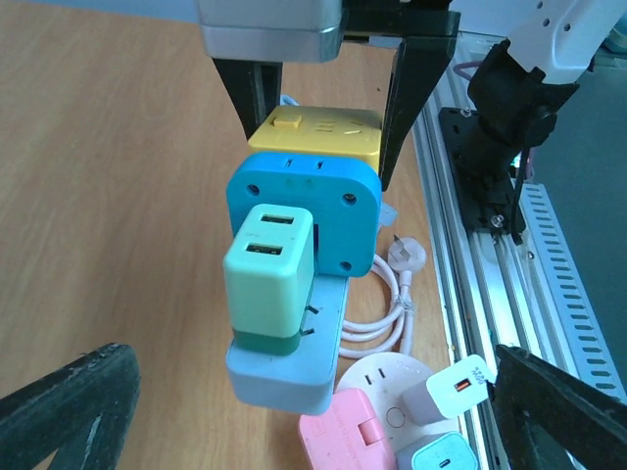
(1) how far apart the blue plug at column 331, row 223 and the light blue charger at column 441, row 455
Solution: 18.4 cm
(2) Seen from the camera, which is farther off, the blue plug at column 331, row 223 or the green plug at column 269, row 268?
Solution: The blue plug
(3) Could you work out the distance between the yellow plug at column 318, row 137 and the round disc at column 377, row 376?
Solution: 21.2 cm
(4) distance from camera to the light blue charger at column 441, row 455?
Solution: 24.3 cm
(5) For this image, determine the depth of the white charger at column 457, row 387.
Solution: 26.0 cm
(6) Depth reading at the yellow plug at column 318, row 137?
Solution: 17.3 cm
